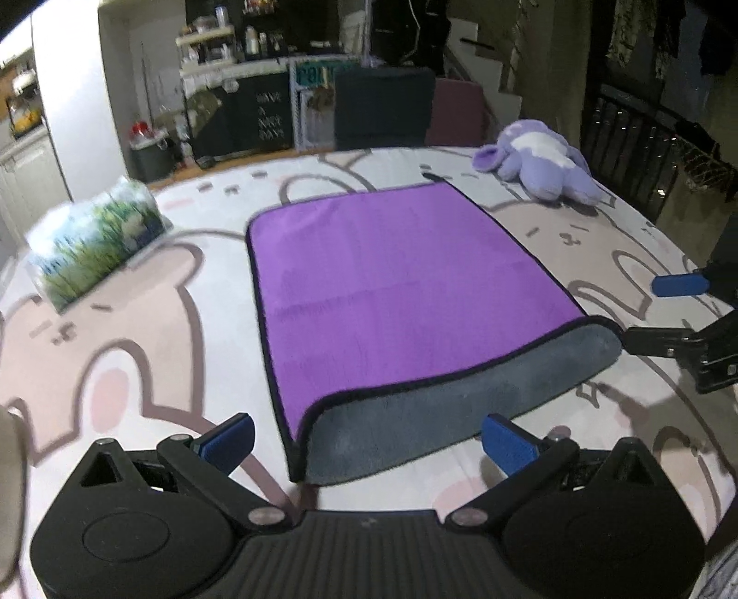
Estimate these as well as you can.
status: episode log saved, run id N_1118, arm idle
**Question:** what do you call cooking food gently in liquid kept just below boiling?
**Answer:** Simmering

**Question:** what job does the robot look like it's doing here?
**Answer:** It looks like it's folding or spreading out a cloth on the table.

**Question:** Estimate the camera's range to the bed at x=139, y=350.
**Answer:** 25.6 centimeters

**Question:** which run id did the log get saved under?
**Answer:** The log was saved under run id N_1118.

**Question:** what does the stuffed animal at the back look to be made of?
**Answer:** Soft plush fabric

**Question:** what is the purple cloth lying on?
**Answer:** It's lying on a surface covered with a cartoon-print cloth.

**Question:** Would the towel at x=397, y=285 be farther from the viewpoint than the spot at x=462, y=418?
**Answer:** yes

